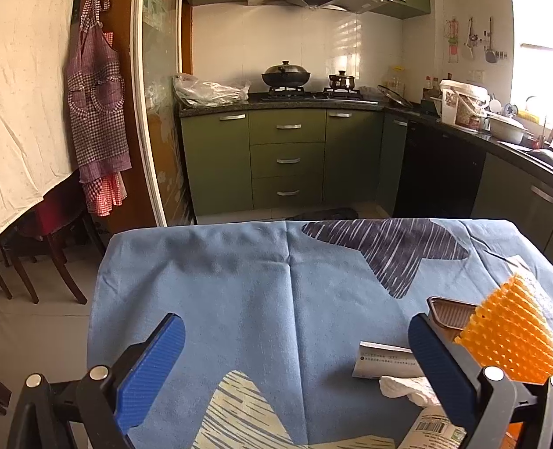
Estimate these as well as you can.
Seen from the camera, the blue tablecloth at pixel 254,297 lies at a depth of 27 centimeters.
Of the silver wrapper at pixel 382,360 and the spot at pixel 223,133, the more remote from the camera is the spot at pixel 223,133.
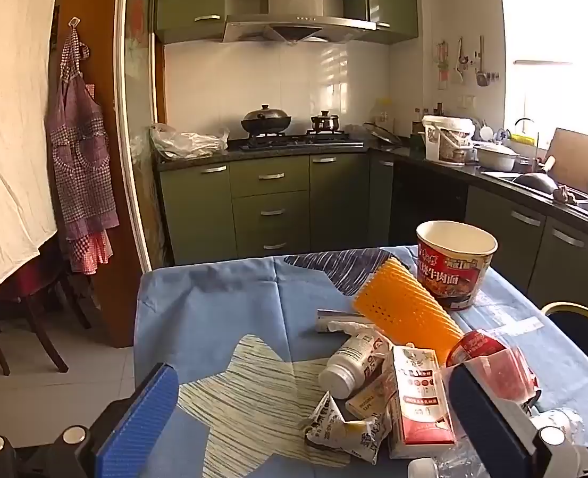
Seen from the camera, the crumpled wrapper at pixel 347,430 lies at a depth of 24 centimeters.
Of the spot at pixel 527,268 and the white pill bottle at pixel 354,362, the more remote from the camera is the spot at pixel 527,268.
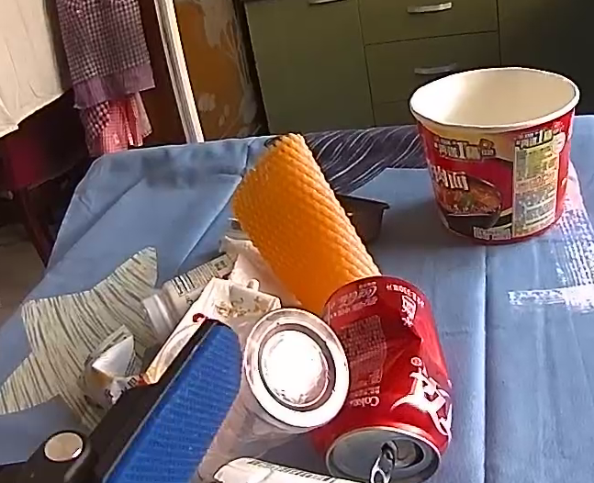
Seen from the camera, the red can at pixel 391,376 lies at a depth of 26 centimeters.
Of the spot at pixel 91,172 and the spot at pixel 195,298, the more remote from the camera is the spot at pixel 91,172.
